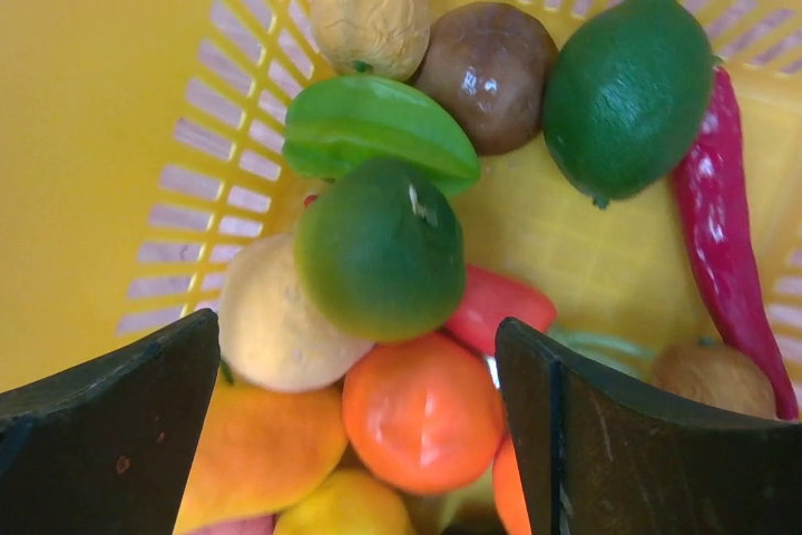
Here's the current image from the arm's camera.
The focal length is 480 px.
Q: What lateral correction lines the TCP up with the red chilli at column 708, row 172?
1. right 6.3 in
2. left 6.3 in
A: 1.
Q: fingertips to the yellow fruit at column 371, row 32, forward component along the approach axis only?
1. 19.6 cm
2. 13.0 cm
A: 2.
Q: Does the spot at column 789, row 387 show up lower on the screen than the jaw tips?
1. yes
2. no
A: 1.
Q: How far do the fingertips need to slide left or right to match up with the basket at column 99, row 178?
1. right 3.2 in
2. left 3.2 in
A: 2.
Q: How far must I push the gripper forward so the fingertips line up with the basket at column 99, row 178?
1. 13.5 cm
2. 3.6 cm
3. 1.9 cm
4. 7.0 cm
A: 2.
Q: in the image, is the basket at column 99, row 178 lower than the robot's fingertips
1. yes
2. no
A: 2.
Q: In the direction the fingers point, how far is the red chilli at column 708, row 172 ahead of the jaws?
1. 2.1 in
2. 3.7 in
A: 2.
